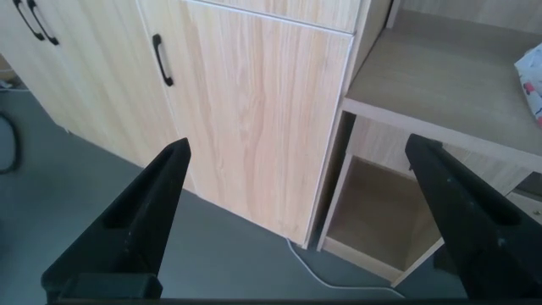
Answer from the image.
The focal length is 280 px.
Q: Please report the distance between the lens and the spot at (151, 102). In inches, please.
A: I'd say 31.8 in.
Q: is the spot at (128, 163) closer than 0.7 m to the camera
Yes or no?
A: No.
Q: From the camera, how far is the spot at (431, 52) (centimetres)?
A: Estimated at 61.4 cm.
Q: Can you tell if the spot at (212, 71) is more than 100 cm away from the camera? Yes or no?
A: No.
